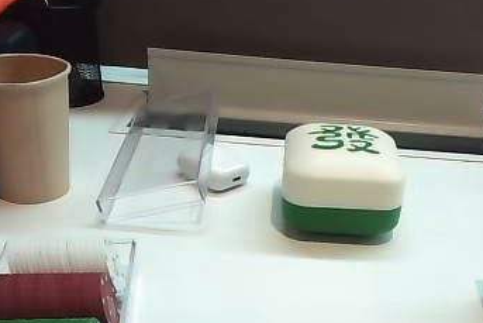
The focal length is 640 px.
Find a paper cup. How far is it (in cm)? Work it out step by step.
Pixel: (17, 89)
Endpoints: (14, 54), (14, 202)
Size in pixels = 202 - 54 = 148 px
Actual size ≈ 10.8 cm
Depth = focal length · actual size / size in pixels = 640 · 10.8 / 148 = 46.7 cm
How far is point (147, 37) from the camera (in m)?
0.71
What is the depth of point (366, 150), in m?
0.45
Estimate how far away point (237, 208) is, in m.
0.50
